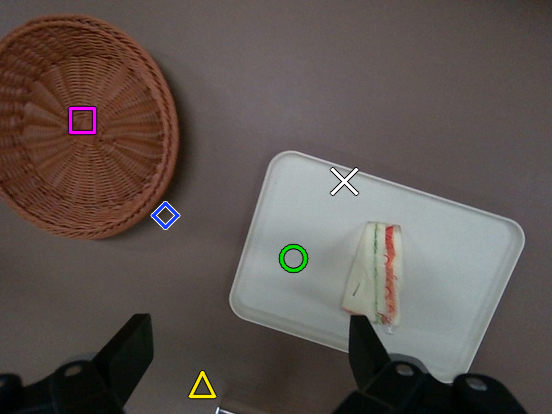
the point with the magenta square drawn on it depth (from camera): 481mm
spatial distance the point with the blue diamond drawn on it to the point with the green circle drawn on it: 204mm
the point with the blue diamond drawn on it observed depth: 505mm
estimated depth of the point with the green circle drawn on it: 500mm
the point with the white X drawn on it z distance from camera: 478mm
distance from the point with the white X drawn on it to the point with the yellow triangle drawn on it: 396mm
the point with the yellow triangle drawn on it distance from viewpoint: 541mm
